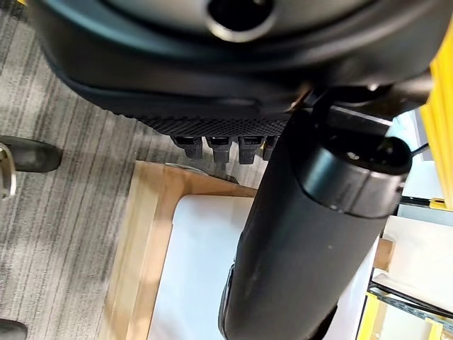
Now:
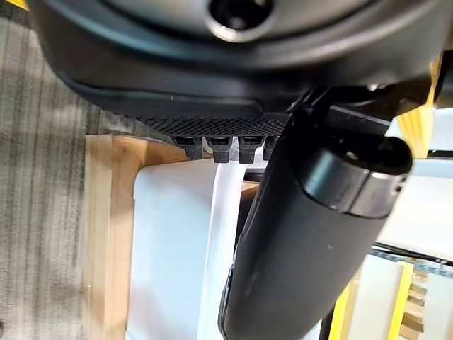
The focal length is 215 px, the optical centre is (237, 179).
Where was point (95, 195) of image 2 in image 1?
[135, 215]
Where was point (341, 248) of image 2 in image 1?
on the gripper
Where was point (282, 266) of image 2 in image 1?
on the gripper
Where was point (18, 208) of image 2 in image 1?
[66, 220]
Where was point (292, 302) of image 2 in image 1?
on the gripper
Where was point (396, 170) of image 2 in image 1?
on the gripper
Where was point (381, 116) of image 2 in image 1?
on the gripper
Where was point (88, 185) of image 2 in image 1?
[129, 205]
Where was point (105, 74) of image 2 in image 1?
on the gripper
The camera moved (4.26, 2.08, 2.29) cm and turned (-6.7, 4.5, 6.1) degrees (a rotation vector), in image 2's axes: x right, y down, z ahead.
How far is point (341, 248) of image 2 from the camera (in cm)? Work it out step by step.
Same point in image 1: it moves with the camera, so can't triangulate
Depth ≈ 6.8 cm
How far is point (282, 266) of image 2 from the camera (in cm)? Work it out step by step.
Same point in image 1: it moves with the camera, so can't triangulate
Depth ≈ 7.5 cm
